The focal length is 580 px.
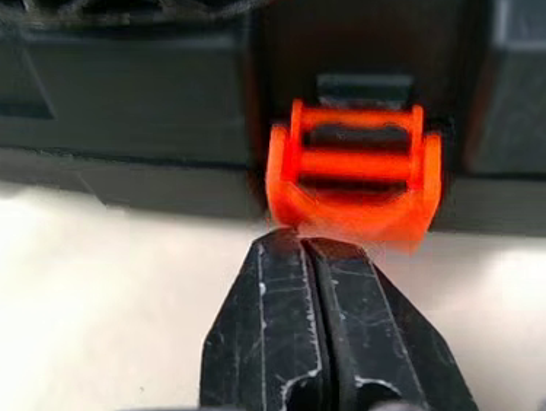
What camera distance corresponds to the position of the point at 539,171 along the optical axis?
0.097 metres

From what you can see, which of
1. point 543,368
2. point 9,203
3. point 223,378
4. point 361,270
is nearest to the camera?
point 223,378

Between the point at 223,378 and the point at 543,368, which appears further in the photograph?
the point at 543,368

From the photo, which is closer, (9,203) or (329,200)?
(329,200)

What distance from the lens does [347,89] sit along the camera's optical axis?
0.316ft

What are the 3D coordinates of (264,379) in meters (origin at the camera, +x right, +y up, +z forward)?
(-0.001, -0.018, 0.060)

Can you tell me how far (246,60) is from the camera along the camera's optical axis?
8.6 centimetres

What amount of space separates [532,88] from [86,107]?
72 millimetres

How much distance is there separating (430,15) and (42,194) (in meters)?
0.113

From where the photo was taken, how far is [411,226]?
100 millimetres

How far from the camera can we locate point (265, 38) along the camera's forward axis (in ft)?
0.303

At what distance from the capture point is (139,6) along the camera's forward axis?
0.257 feet

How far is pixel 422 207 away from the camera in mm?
96

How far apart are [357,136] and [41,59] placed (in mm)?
52

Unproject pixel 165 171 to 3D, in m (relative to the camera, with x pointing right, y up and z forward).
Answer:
(-0.021, 0.007, 0.112)

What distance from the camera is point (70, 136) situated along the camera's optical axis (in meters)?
0.110

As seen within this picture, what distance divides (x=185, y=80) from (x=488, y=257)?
7.9 centimetres

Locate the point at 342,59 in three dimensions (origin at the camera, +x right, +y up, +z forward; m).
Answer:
(0.011, 0.024, 0.094)

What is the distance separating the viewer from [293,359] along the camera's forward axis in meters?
0.062

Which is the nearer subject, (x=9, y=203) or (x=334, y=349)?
(x=334, y=349)

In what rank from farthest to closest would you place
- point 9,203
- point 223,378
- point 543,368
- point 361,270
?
point 9,203 > point 543,368 > point 361,270 > point 223,378

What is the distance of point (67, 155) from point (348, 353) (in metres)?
0.077

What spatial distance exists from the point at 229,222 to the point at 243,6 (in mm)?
72
